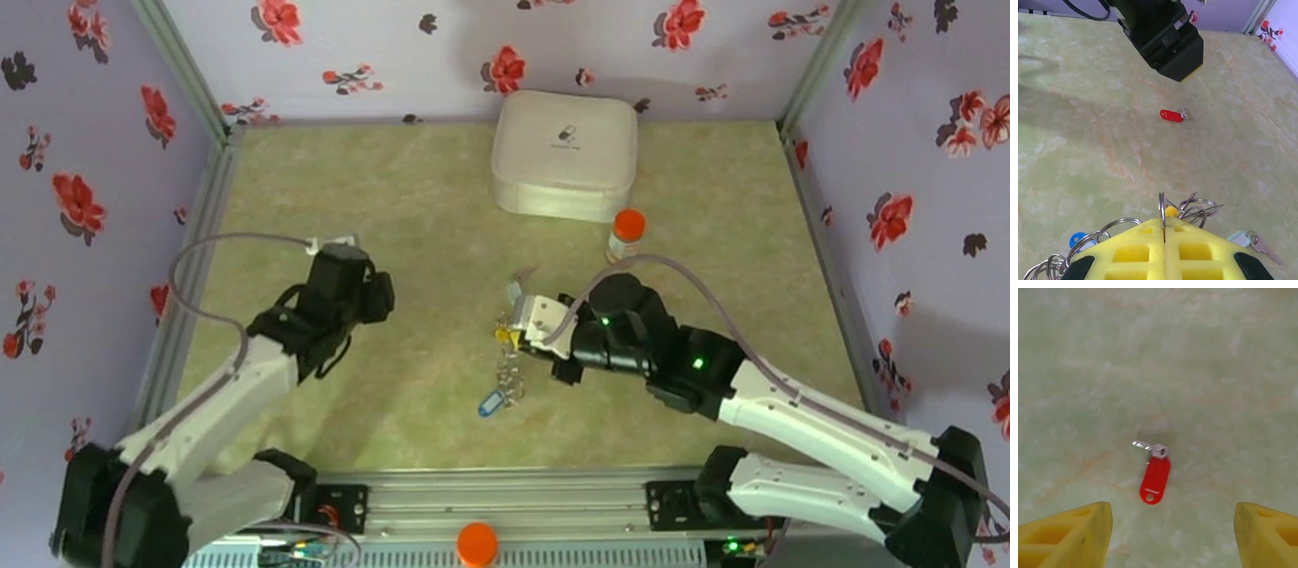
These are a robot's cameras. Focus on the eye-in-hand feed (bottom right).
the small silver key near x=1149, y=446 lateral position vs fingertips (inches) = left by 1
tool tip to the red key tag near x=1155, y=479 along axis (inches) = 4
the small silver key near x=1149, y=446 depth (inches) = 9
